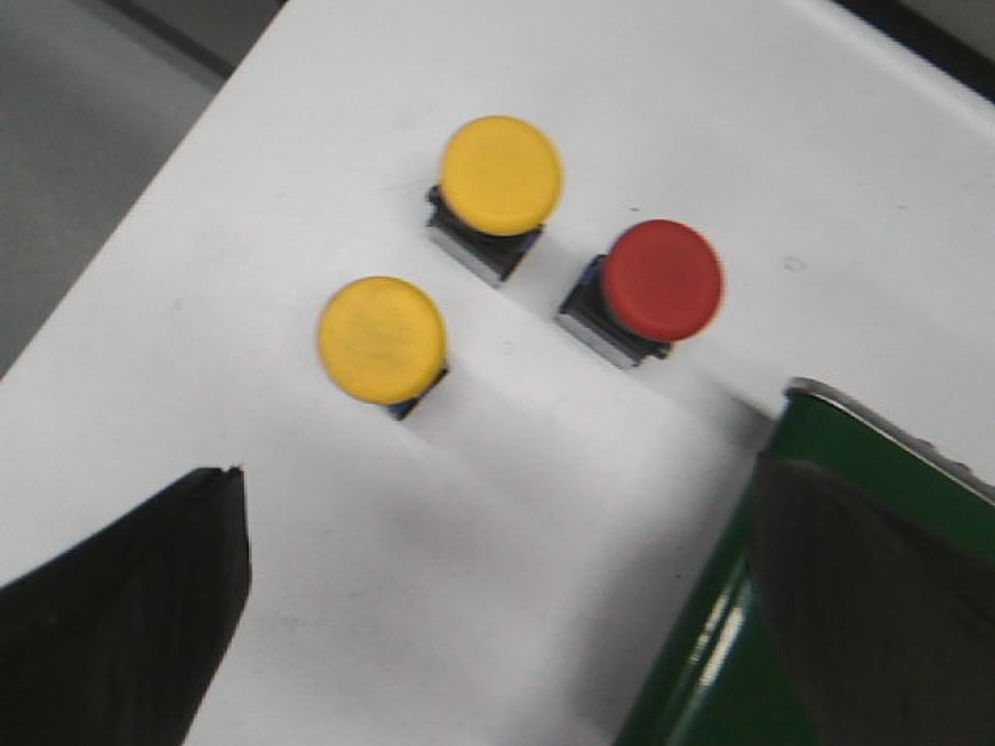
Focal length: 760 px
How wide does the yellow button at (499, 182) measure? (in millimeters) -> Approx. 37 mm.
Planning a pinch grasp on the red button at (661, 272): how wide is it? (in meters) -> Approx. 0.037 m.
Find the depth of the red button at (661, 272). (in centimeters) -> Approx. 23.8 cm.
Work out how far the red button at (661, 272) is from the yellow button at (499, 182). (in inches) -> Approx. 2.3 in.
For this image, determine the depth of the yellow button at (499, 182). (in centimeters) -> Approx. 23.6 cm.
